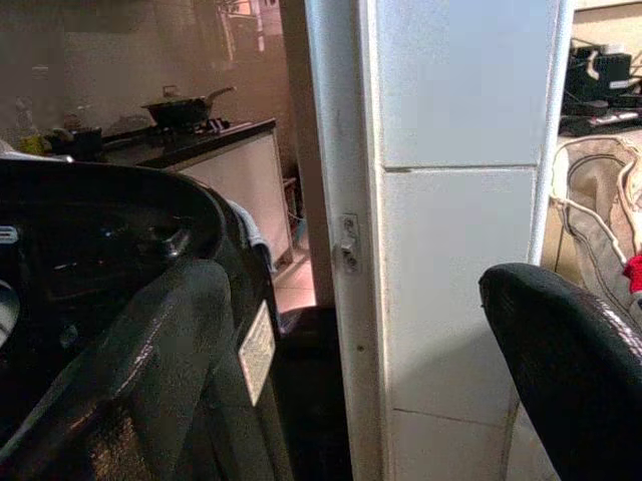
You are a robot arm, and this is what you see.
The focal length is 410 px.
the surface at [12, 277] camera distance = 32.3 centimeters
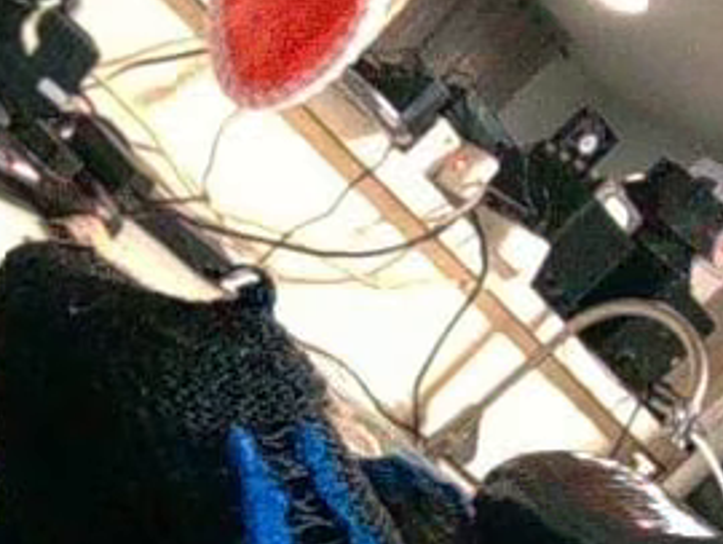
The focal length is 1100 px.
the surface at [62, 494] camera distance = 7.2 centimeters
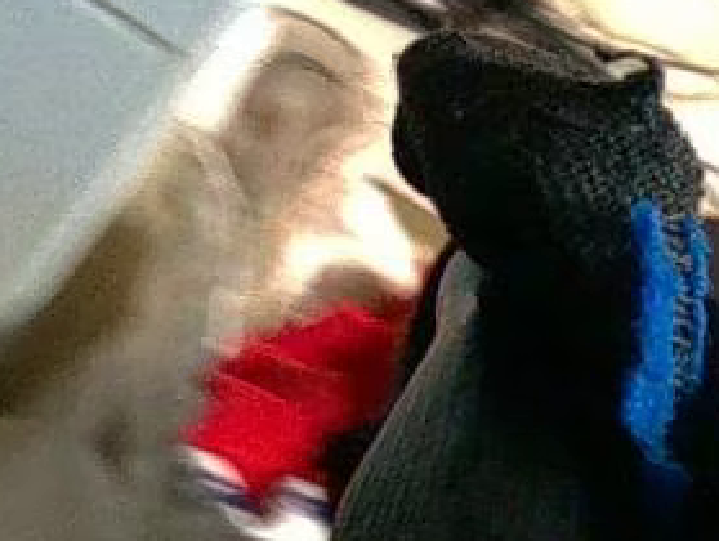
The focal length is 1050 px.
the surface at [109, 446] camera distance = 36.5 centimeters
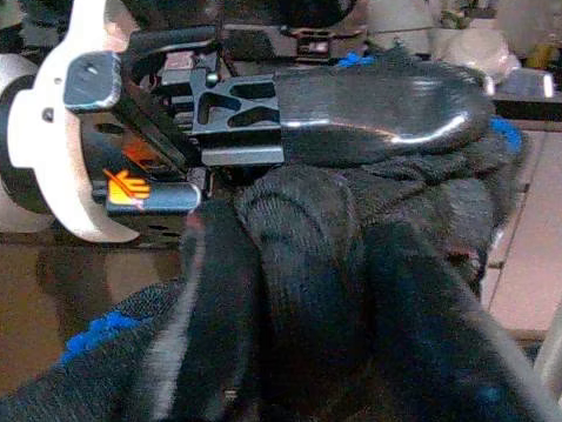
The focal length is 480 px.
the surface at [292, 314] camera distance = 7.3 centimeters
